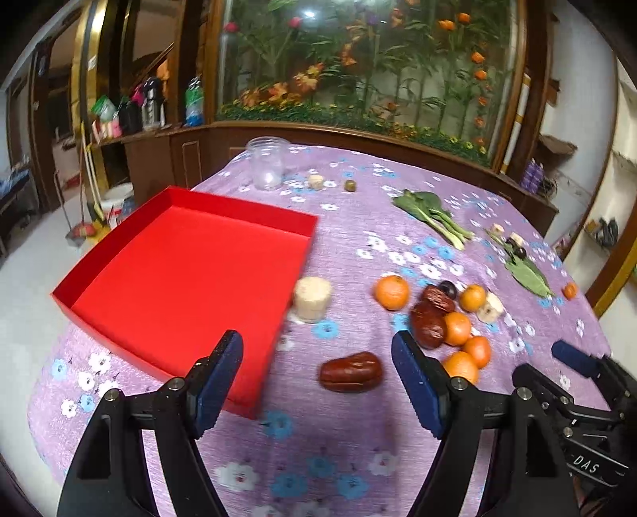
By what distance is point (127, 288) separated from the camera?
20.1 cm

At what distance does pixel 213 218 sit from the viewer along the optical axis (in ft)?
1.038

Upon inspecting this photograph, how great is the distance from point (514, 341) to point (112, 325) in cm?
42.8

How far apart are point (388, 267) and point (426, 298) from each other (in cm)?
7.1

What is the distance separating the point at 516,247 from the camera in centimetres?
37.6

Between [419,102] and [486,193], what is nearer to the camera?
[486,193]

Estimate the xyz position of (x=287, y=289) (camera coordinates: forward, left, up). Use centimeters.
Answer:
(24.4, 3.0, -2.1)

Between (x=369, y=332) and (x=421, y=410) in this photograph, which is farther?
(x=369, y=332)

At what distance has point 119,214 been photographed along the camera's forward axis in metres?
1.278

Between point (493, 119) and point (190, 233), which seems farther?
point (493, 119)

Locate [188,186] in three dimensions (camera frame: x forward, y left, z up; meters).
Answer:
(1.351, 0.832, 0.526)

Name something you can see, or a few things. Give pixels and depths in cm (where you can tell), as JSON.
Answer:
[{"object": "empty red tray", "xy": [191, 274], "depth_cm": 23.6}, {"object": "clear jar", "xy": [267, 163]}]

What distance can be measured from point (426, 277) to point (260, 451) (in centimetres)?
26.3

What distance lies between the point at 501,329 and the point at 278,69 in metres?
1.481

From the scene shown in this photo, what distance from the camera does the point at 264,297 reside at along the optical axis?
231mm

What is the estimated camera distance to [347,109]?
1.166 metres

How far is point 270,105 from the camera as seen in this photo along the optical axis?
3.755 ft

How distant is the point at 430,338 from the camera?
0.643ft
